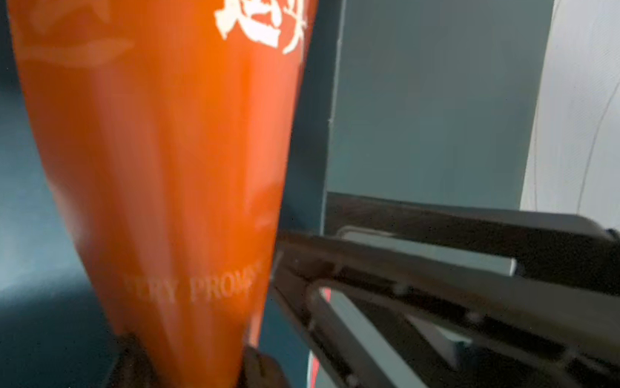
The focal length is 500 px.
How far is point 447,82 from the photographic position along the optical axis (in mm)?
360

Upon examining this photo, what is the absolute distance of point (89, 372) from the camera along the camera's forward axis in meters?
0.164

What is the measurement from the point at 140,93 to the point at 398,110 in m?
0.257

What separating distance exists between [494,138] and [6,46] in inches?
16.50

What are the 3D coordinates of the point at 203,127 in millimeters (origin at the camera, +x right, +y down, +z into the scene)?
(-16, -9, 73)

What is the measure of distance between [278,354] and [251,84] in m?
0.116

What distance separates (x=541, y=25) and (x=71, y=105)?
54.0 centimetres

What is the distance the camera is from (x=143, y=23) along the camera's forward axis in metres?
0.065

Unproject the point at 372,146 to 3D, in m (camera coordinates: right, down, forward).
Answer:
(0.033, -0.027, 0.297)

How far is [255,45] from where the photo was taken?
75 mm

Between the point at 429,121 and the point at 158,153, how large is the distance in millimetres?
298

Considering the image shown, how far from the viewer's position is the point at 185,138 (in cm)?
7.2

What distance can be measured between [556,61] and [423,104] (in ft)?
1.084

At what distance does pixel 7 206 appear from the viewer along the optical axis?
0.127 meters

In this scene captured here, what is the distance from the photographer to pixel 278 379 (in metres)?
0.091

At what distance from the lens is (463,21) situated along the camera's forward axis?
14.20 inches

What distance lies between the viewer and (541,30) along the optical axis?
52.8 centimetres

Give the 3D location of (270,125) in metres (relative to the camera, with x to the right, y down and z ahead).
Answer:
(-0.007, -0.011, 0.084)
